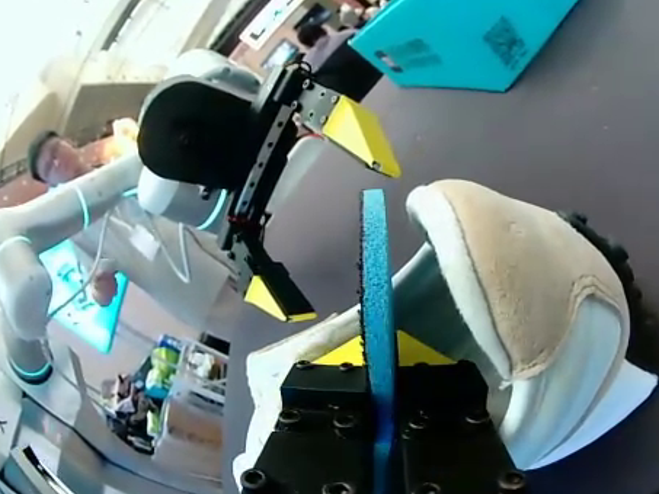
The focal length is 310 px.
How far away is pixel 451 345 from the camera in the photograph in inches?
4.67

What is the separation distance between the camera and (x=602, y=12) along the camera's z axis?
14.6 cm

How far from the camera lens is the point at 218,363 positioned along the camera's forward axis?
7.138 feet

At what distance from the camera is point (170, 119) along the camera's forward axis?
0.161 meters

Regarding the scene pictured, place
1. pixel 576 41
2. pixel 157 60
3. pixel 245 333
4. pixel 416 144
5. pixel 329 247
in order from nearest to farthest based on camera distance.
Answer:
1. pixel 576 41
2. pixel 416 144
3. pixel 329 247
4. pixel 245 333
5. pixel 157 60

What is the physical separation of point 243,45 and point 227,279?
6934 millimetres

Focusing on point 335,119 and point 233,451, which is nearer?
point 335,119

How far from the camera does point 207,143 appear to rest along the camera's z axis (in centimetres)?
18.1

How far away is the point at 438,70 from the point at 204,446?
222.2cm

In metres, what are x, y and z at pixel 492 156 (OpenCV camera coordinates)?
(0.137, -0.077, 0.226)

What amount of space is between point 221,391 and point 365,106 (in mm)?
1967

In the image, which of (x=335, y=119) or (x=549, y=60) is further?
(x=549, y=60)

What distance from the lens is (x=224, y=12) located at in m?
5.215

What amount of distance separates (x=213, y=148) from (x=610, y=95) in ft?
0.941

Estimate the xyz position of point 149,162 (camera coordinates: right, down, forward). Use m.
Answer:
(-0.119, -0.051, 0.169)

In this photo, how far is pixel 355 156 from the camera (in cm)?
12.5

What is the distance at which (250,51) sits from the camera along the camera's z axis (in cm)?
588.7
